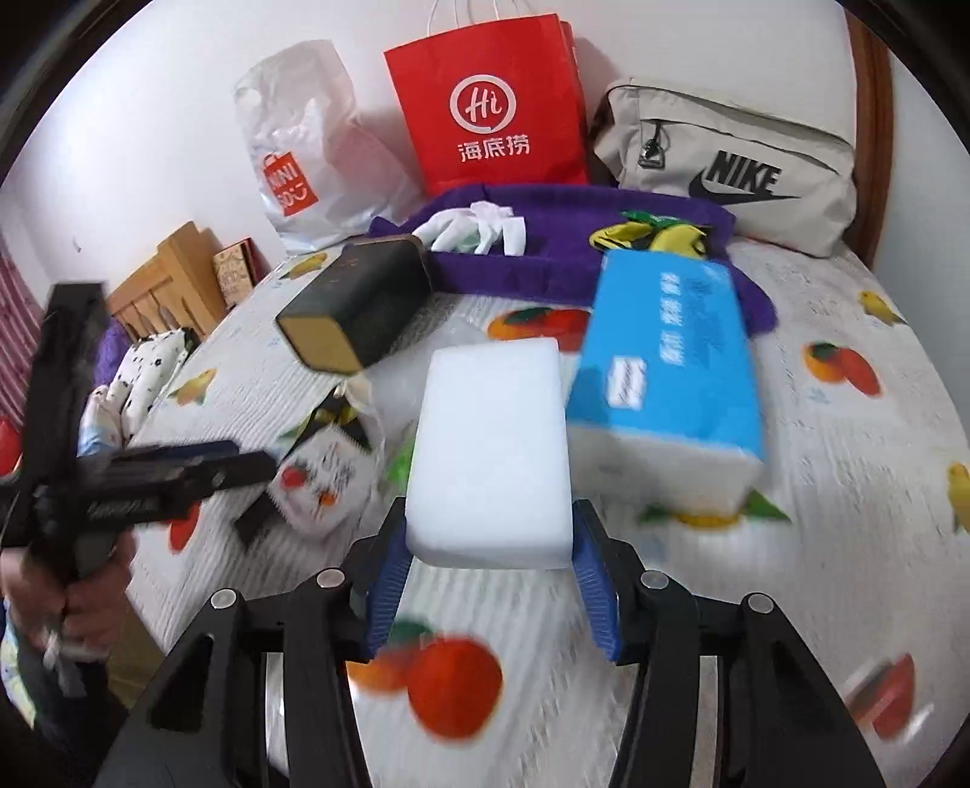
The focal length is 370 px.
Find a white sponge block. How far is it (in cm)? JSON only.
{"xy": [490, 499], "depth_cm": 10.3}
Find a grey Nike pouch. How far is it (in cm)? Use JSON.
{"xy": [715, 162], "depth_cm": 28.8}
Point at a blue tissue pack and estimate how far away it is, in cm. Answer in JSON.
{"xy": [661, 411], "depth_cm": 13.7}
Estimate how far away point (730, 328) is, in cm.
15.8
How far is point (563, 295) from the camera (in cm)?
28.0
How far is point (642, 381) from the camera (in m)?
0.147
